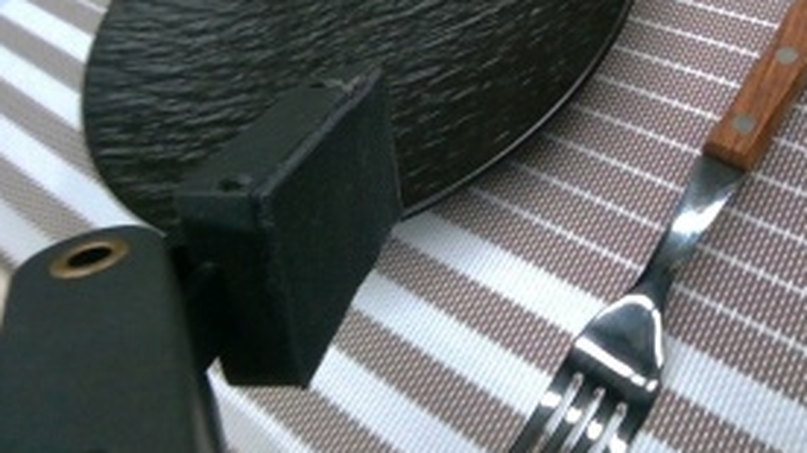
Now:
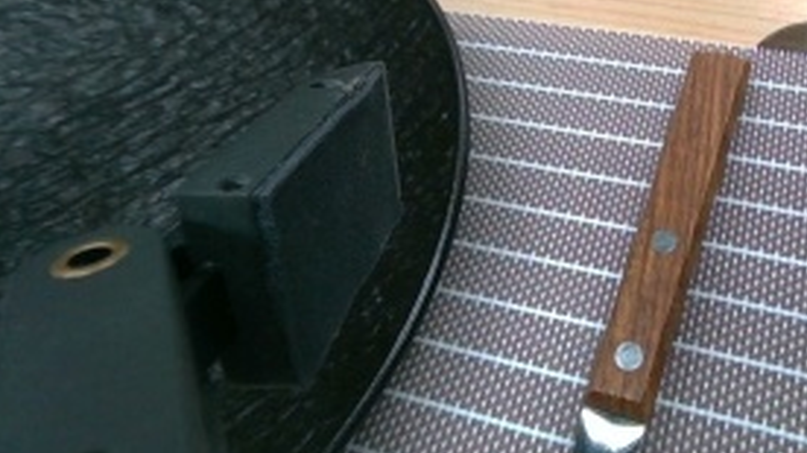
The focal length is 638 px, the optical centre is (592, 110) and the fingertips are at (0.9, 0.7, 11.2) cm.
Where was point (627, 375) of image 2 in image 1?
[739, 135]
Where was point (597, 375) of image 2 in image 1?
[716, 132]
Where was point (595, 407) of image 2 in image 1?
[709, 157]
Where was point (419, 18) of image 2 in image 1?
out of view
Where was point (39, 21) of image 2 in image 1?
out of view
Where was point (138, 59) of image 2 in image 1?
out of view
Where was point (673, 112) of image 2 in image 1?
out of view
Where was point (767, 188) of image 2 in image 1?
out of view
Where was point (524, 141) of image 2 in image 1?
out of view
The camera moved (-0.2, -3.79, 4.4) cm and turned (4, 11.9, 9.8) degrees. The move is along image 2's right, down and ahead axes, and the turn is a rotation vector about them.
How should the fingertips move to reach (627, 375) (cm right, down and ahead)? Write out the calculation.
Match in image 1: (739, 135)
Lens distortion: small
Corrected for the turn = (739, 135) rotated by (-4, -11.9, -9.8) degrees = (611, 165)
Shift in y = 165 − 375 = -210 px
Pixels from centre = 165 − 110 = 55 px
Depth = (focal length × move down − pixels from centre × move ahead) ÷ shift = (638 × (-3.79) − 55 × 4.4) ÷ (-210) = (-2418.02 − 242) ÷ (-210) = -2660.02 ÷ (-210) = 12.7 cm
Right of the camera = (x − centre x) × depth ÷ focal length = (627 − 592) × 12.7 ÷ 638 = 0.7 cm
Down from the camera = (y − centre y) × depth ÷ focal length = (375 − 110) × 12.7 ÷ 638 = 5.3 cm
From the fingertips = (right, down, depth) − fingertips = (0.7, 5.3, 12.7) − (0.9, 0.7, 11.2) = (-0.2, 4.6, 1.5) cm
Would closing now pinch that exact spot? no
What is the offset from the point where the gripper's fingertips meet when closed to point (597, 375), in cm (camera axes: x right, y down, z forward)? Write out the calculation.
Match in image 1: (716, 132)
Lens distortion: small
Corrected for the turn = (716, 132) rotated by (-4, -11.9, -9.8) degrees = (588, 166)
Shift in y = 166 − 375 = -209 px
Pixels from centre = 166 − 110 = 56 px
Depth = (focal length × move down − pixels from centre × move ahead) ÷ shift = (638 × (-3.79) − 56 × 4.4) ÷ (-209) = (-2418.02 − 246.4) ÷ (-209) = -2664.42 ÷ (-209) = 12.7 cm
Right of the camera = (x − centre x) × depth ÷ focal length = (597 − 592) × 12.7 ÷ 638 = 0.1 cm
Down from the camera = (y − centre y) × depth ÷ focal length = (375 − 110) × 12.7 ÷ 638 = 5.3 cm
From the fingertips = (right, down, depth) − fingertips = (0.1, 5.3, 12.7) − (0.9, 0.7, 11.2) = (-0.8, 4.6, 1.5) cm
Would closing now pinch that exact spot? no
